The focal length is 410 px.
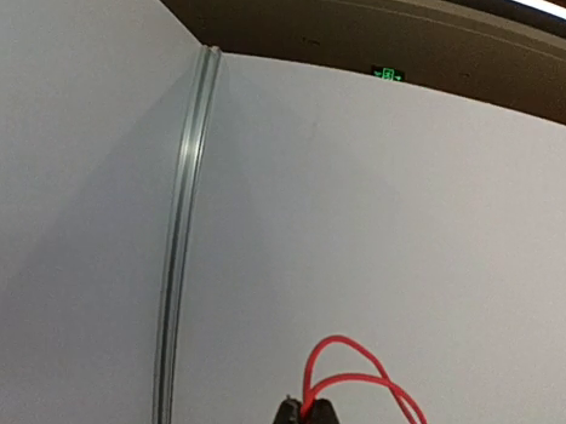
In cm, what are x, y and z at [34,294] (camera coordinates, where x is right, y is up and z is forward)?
(-22.7, -7.6, 32.0)

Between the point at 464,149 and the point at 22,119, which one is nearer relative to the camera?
the point at 22,119

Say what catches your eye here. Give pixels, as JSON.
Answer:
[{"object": "red cable", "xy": [388, 383]}]

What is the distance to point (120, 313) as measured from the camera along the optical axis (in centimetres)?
51.1

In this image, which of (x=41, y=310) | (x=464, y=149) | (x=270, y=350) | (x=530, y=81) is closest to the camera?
(x=41, y=310)

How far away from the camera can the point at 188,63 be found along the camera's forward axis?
60.2cm

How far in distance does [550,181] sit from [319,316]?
465 mm

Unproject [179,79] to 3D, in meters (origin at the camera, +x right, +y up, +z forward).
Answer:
(-0.157, 0.200, 0.584)

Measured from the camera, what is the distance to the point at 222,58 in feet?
2.088

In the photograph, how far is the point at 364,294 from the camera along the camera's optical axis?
652 mm

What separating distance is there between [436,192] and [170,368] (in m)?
0.559

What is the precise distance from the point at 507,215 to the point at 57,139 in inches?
25.59

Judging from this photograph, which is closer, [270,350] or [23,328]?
[23,328]

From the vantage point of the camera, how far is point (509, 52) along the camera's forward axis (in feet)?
6.858

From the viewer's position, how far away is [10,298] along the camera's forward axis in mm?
287

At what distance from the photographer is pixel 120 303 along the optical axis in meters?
0.510

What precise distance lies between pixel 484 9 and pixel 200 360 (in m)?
2.290

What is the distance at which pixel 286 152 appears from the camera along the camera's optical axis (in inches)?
25.33
